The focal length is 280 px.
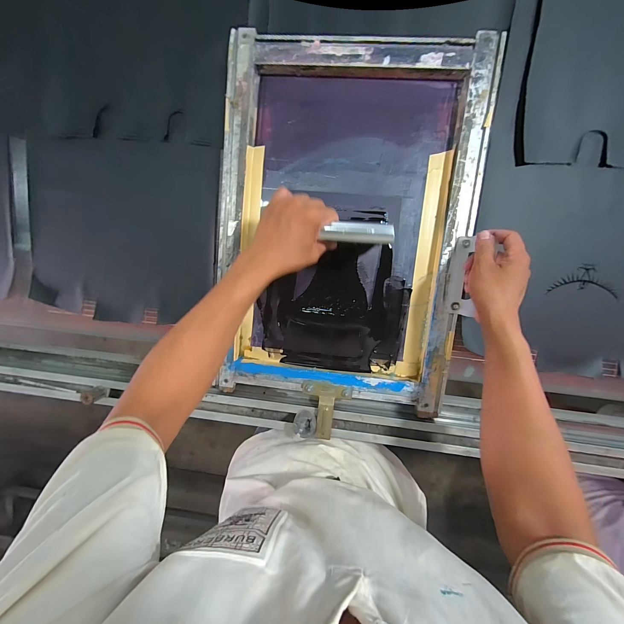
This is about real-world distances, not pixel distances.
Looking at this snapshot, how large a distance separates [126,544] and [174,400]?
0.404 feet

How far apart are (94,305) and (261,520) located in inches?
19.89

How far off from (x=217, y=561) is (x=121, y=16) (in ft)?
2.407

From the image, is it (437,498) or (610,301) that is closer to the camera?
(610,301)

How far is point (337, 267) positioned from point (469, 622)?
0.411 meters

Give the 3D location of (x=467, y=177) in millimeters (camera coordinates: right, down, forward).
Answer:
(232, -201, 417)

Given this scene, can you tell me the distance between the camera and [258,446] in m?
0.506

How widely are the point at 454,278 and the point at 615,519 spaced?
2.153 feet

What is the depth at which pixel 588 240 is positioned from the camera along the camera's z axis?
17.21 inches

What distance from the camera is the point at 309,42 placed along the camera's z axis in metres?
0.418

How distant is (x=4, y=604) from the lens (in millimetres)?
148

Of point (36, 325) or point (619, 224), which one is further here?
point (36, 325)

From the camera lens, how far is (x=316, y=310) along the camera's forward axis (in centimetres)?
48.7

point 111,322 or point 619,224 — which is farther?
point 111,322

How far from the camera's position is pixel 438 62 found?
0.400 m

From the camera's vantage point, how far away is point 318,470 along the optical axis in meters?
0.419

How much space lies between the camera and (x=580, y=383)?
46.2 centimetres

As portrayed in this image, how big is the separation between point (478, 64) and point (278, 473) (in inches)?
26.22

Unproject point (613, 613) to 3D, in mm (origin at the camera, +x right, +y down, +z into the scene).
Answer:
(208, 208, 193)

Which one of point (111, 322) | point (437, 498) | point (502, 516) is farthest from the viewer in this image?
point (437, 498)

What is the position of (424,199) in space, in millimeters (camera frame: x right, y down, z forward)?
(181, -180, 449)

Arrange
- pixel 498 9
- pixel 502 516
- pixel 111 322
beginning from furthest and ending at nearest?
pixel 111 322 > pixel 498 9 > pixel 502 516

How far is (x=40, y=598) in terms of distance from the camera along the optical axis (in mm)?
155
